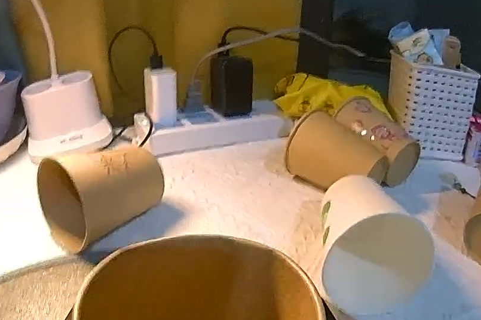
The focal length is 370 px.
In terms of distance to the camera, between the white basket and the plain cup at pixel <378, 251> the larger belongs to the white basket.
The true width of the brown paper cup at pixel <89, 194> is 5.5 cm.
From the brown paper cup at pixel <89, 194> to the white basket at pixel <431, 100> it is 37.7 cm.
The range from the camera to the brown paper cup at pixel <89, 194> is 22.8 cm.
